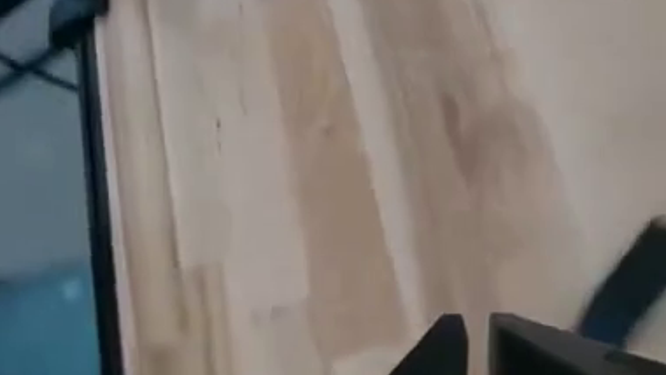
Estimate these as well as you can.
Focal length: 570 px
> Please verify whether the lens is less than 200 mm from the spot at pixel (160, 268). Yes or no?
no
> Which is the far one, the spot at pixel (507, 6) or the spot at pixel (444, 354)?
spot at pixel (507, 6)
> Let me check the distance from the spot at pixel (507, 6) to the spot at pixel (312, 190). I need it in millimetres. Digits only.
135
> In this image, is the spot at pixel (262, 372) over 120 mm away from the camera? Yes or no?
yes
> Need to know the nearer one: the spot at pixel (125, 247) or the spot at pixel (312, 190).
spot at pixel (312, 190)
